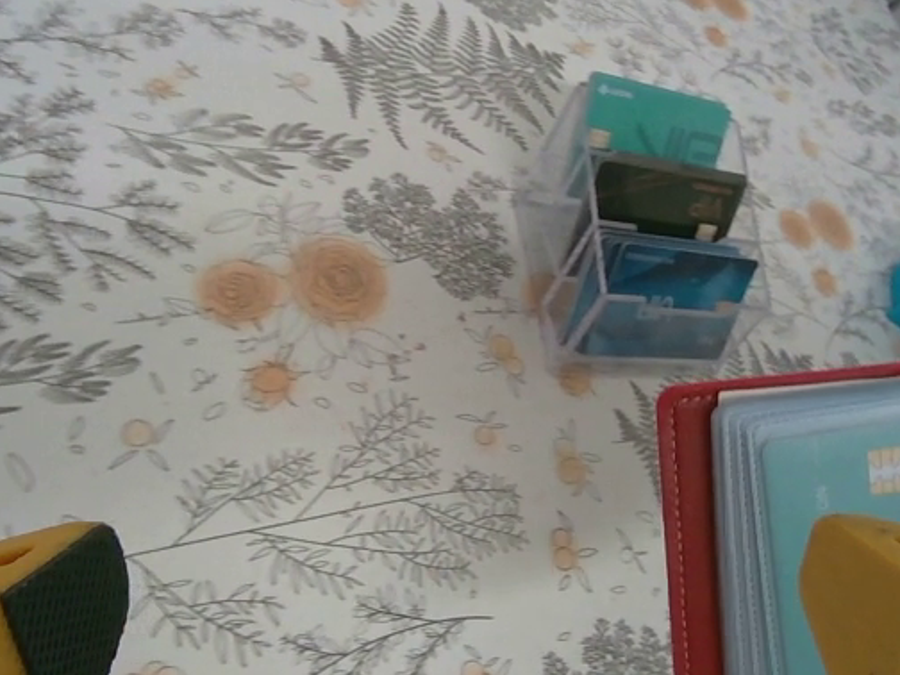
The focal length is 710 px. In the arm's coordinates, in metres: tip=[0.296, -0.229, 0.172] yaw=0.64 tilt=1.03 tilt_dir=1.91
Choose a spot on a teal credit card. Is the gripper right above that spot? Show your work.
Teal credit card: at (854, 479)
Spot straight below the gripper: (236, 634)
Gap right in the image ≈ 0.114 m
Gap up in the image ≈ 0.027 m
Image right, in the arm's axes = (cos(yaw), sin(yaw)) = (cos(0.64), sin(0.64)) = (0.802, 0.597)
Image up, in the arm's axes = (-sin(yaw), cos(yaw)) = (-0.597, 0.802)
Move = gap right × image right + gap up × image up = 0.114 × (0.802, 0.597) + 0.027 × (-0.597, 0.802) = (0.075, 0.090) m
Goal = tip + move = (0.296, -0.229) + (0.075, 0.090) = (0.371, -0.139) m
Distance to move = √(0.075² + 0.090²) = 0.117 m
Lined up (within 0.02 m)? 0.117 ≥ 0.02, so no
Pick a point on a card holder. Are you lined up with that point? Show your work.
Card holder: at (690, 543)
Spot straight below the gripper: (236, 634)
Gap right in the image ≈ 0.086 m
Gap up in the image ≈ 0.016 m
Image right, in the arm's axes = (cos(yaw), sin(yaw)) = (cos(0.64), sin(0.64)) = (0.802, 0.597)
Image up, in the arm's axes = (-sin(yaw), cos(yaw)) = (-0.597, 0.802)
Move = gap right × image right + gap up × image up = 0.086 × (0.802, 0.597) + 0.016 × (-0.597, 0.802) = (0.059, 0.064) m
Goal = tip + move = (0.296, -0.229) + (0.059, 0.064) = (0.355, -0.165) m
Distance to move = √(0.059² + 0.064²) = 0.087 m
Lined up (within 0.02 m)? 0.087 ≥ 0.02, so no
